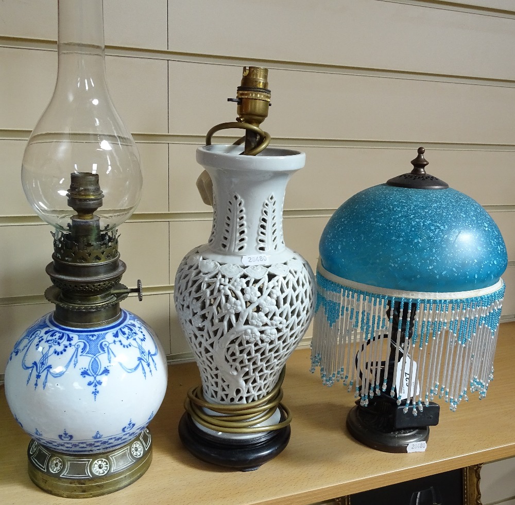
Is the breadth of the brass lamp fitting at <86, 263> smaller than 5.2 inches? Yes.
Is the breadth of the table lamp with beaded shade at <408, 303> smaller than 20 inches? Yes.
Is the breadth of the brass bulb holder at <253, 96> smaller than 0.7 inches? No.
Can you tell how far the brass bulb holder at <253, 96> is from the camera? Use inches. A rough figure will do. 31 inches.
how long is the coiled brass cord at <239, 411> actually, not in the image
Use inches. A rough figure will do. 4 inches.
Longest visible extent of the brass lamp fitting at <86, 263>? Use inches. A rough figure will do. 6 inches.
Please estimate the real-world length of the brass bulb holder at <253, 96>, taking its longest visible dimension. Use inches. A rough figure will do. 2 inches.
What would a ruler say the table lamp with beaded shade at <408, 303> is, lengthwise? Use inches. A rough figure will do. 13 inches.
